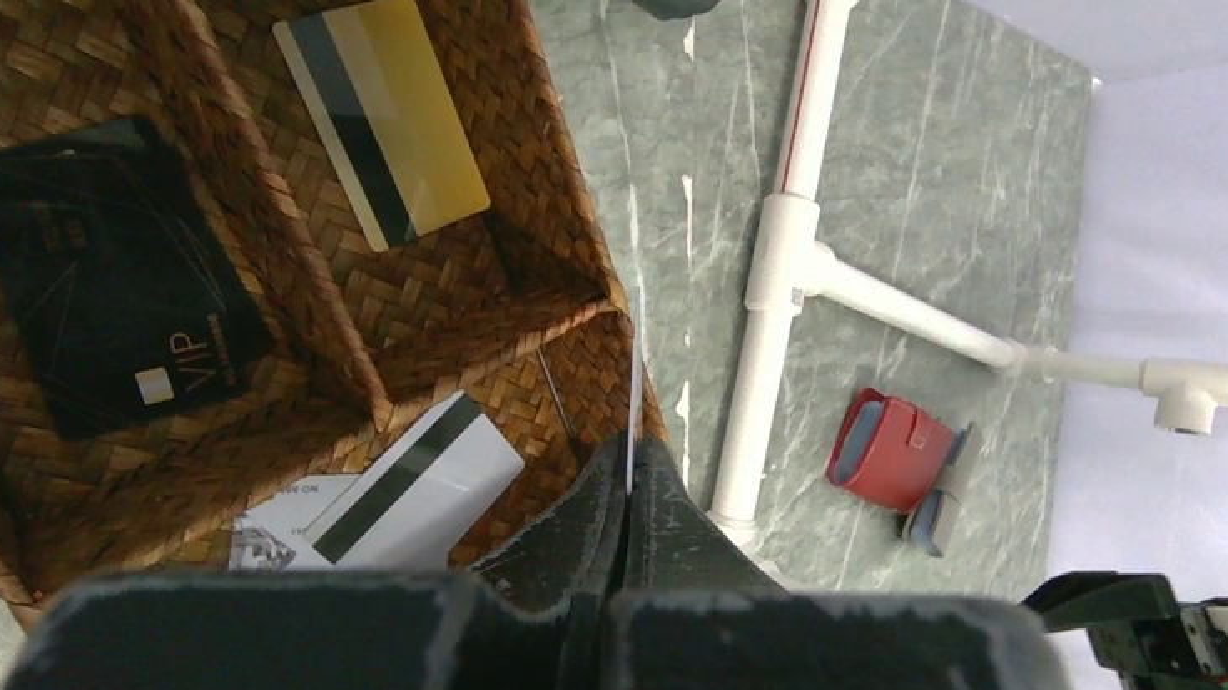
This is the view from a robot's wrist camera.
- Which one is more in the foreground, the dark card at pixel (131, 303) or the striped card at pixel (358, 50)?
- Looks like the dark card.
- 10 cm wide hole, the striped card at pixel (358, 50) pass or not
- Yes.
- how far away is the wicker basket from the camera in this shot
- The camera is 29.8 cm from the wicker basket.
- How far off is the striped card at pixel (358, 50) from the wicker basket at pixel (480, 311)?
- It's about 10.7 cm.
